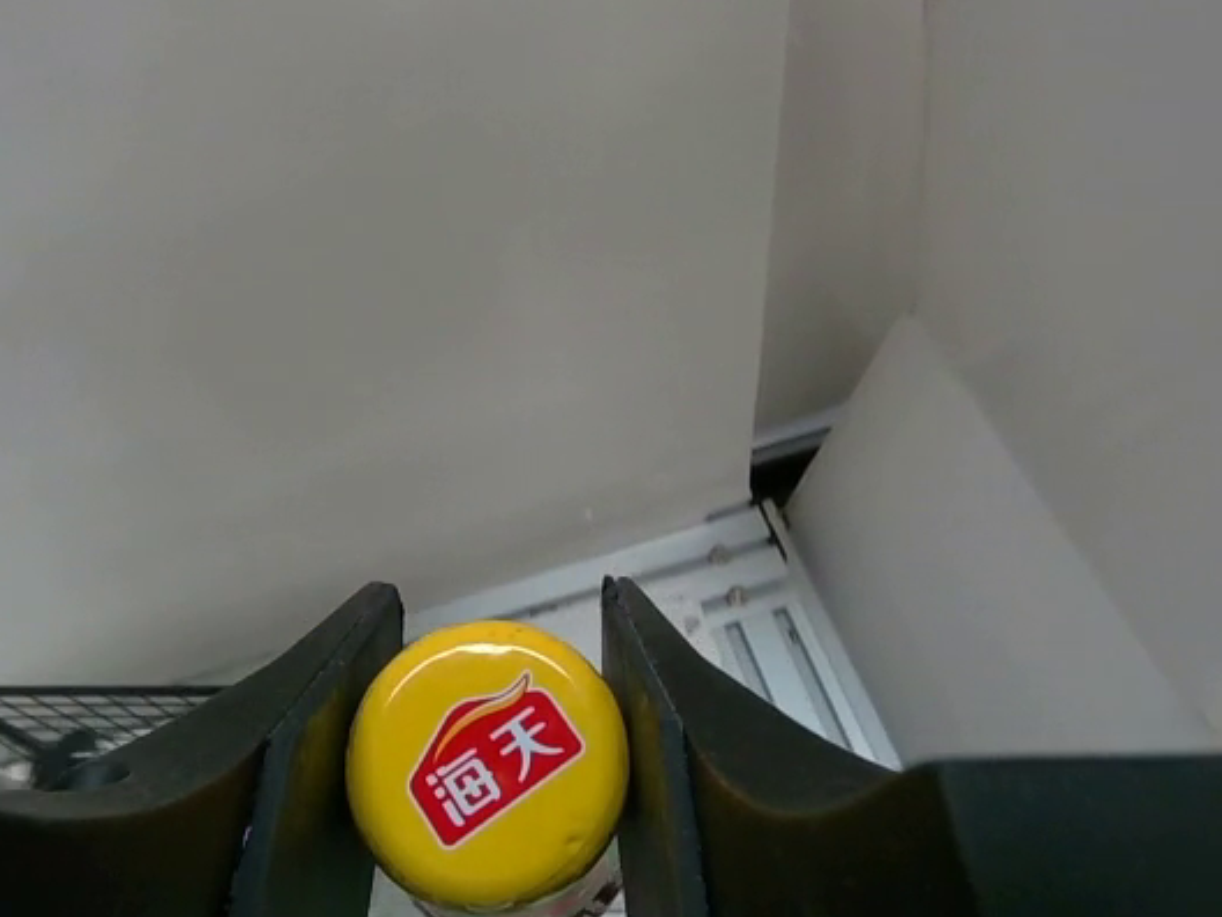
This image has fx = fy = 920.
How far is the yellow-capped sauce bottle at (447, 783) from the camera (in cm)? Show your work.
Actual span: about 3.0 cm
Endpoints: (347, 777), (624, 796)
Span in the image = sqrt((624 - 347)^2 + (796 - 777)^2) = 278 px
Depth = focal length * actual span / span in the image = 920 * 3.0 / 278 = 9.9 cm
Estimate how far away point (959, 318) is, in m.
0.41
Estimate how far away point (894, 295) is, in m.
0.49
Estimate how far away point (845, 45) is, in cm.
34.5
